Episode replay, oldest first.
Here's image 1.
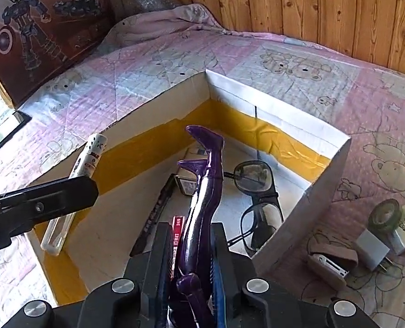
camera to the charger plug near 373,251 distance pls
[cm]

I'd estimate 27.6cm.

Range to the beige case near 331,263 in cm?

Somewhere near 28.2cm.

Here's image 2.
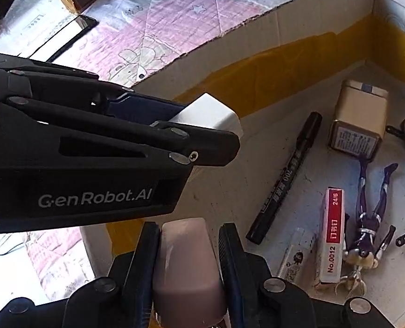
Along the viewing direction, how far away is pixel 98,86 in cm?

The camera is 13.6cm from pixel 98,86.

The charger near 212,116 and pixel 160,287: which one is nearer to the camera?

The closer one is pixel 160,287.

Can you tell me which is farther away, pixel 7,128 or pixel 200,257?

The more distant is pixel 200,257.

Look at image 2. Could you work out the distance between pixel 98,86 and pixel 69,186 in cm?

I'd say 9.2cm.

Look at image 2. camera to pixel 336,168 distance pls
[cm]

Looks like 23.7cm.

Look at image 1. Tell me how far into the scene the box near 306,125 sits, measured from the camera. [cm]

Roughly 29.8cm.

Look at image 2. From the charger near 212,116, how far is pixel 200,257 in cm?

Close to 7.8cm.

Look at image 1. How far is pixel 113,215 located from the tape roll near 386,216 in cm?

36.3cm or so.

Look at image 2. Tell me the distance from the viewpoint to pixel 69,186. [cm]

Looks like 5.9cm.

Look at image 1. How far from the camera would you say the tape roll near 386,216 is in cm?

Approximately 29.5cm.

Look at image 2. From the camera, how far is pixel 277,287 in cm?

Looks like 7.9cm.

